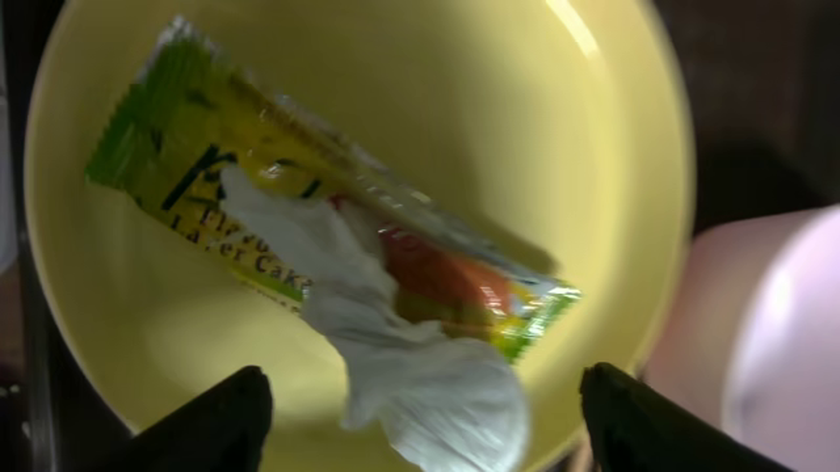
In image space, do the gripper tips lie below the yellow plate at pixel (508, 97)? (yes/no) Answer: yes
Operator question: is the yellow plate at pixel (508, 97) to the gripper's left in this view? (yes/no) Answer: no
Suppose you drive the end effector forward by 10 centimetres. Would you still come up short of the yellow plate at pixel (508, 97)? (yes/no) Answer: no
